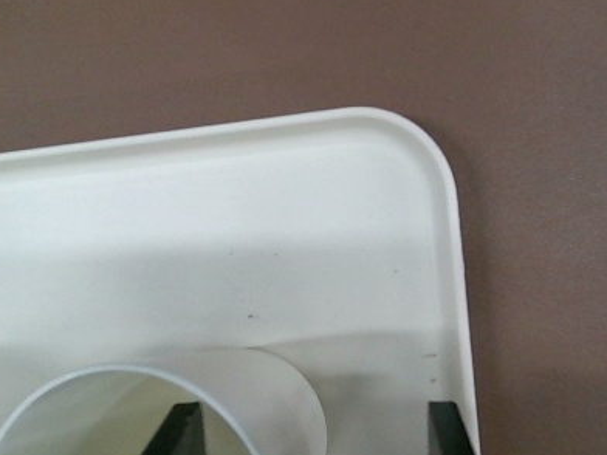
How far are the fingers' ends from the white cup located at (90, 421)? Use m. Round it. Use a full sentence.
The distance separating the white cup located at (90, 421) from the fingertips is 0.06m.
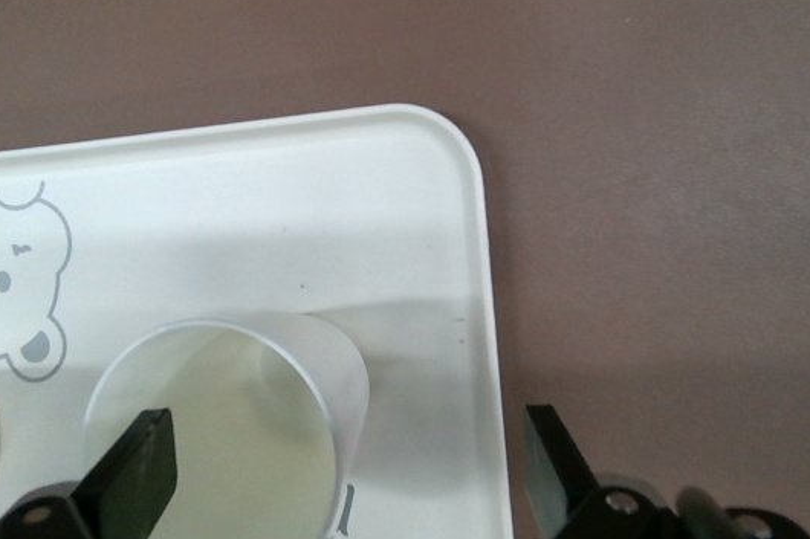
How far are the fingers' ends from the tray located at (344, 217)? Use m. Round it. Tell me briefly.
The distance separating the tray from the fingertips is 0.09m.
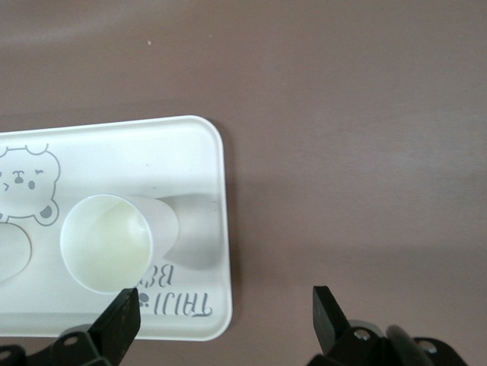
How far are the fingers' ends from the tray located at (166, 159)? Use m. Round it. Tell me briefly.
The distance separating the tray from the fingertips is 0.17m.
